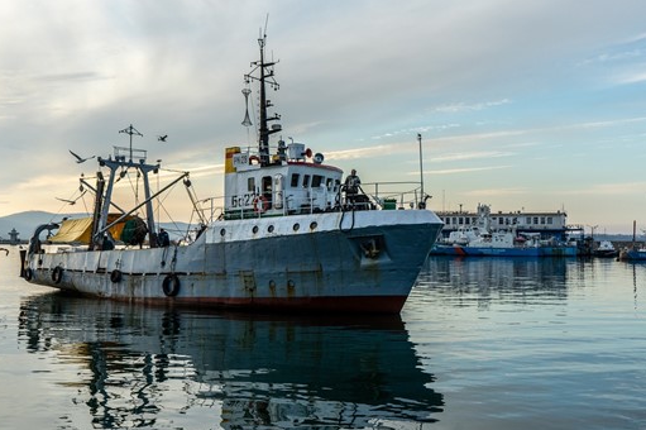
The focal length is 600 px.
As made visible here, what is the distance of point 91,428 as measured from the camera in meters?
10.7

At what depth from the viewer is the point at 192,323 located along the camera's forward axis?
24.0 metres

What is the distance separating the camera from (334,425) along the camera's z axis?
10.8m

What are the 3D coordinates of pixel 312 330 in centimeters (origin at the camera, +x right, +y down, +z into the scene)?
(-36, 416, 2160)

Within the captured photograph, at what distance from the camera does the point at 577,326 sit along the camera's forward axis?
2352 cm

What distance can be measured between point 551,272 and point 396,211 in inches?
1737

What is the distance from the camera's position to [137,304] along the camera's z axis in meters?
31.0

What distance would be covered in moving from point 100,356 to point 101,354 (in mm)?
207

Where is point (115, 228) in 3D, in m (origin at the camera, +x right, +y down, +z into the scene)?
(-13.21, 0.85, 38.40)

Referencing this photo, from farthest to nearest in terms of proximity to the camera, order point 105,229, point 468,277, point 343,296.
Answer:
point 468,277 → point 105,229 → point 343,296

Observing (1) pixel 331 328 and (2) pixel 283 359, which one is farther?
(1) pixel 331 328

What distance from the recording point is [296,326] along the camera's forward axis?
73.8ft

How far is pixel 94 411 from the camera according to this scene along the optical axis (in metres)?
11.7

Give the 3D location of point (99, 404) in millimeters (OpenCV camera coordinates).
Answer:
(-4556, 3850, 12293)

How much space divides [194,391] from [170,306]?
16035 millimetres

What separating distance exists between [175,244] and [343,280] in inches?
396

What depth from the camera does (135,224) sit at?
36256mm

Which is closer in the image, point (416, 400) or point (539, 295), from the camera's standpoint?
point (416, 400)

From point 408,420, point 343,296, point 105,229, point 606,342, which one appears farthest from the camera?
point 105,229

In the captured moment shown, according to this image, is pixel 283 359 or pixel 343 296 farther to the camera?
pixel 343 296

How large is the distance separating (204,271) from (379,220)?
9.23 metres

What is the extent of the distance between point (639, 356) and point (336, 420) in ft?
35.5

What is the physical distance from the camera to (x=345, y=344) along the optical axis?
19047 millimetres
